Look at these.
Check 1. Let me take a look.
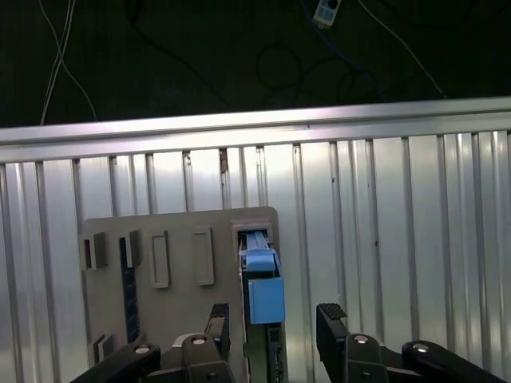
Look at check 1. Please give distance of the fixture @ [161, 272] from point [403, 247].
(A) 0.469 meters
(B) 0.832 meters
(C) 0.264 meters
(C) 0.264 meters
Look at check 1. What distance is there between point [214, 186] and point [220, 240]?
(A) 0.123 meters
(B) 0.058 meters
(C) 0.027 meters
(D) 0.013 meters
(B) 0.058 meters
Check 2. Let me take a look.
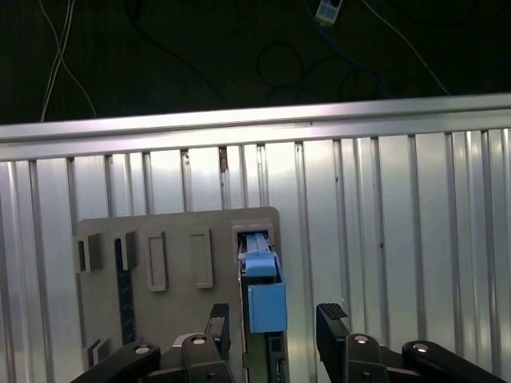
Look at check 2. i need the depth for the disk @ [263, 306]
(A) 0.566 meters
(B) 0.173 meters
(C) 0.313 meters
(B) 0.173 meters
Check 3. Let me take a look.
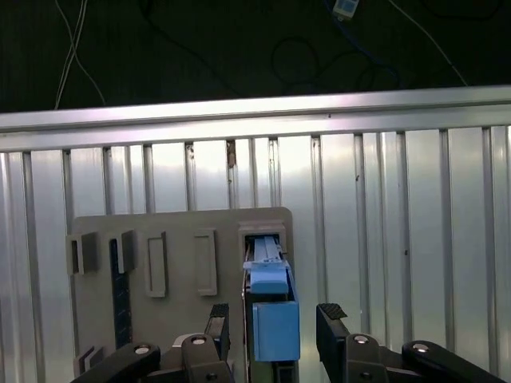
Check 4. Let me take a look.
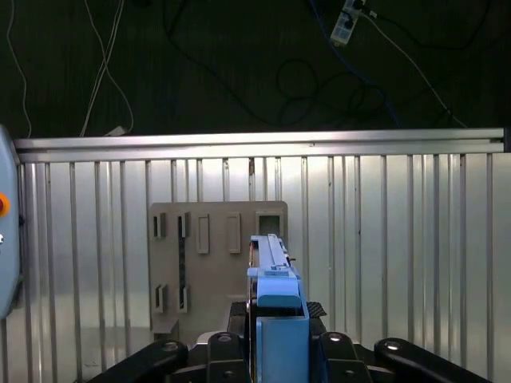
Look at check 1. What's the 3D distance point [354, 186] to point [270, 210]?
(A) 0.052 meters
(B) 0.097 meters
(B) 0.097 meters
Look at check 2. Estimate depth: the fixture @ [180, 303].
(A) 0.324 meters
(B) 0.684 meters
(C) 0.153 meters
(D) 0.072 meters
(A) 0.324 meters
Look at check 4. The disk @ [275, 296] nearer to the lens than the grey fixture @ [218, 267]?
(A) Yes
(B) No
(A) Yes
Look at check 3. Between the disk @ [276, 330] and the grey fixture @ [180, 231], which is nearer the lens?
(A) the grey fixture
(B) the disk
(B) the disk
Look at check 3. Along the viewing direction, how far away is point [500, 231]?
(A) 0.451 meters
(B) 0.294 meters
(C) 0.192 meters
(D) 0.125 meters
(B) 0.294 meters
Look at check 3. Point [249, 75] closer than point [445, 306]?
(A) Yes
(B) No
(B) No
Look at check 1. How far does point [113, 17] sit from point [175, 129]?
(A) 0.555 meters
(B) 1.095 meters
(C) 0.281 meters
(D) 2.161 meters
(B) 1.095 meters
